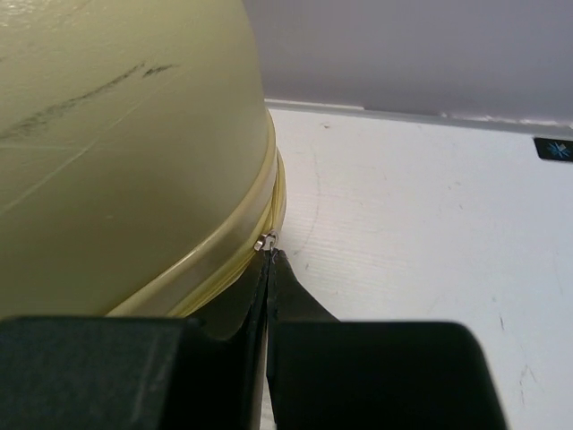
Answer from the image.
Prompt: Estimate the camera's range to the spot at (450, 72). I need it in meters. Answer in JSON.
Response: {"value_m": 0.366}

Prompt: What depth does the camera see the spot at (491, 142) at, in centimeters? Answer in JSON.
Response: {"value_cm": 35.1}

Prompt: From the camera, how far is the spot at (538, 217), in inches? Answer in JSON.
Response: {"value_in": 11.6}

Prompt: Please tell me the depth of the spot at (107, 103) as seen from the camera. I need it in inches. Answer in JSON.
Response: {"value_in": 3.7}

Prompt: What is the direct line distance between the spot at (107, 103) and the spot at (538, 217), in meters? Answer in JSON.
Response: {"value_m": 0.333}

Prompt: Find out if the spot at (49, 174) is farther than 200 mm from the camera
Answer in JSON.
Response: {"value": false}

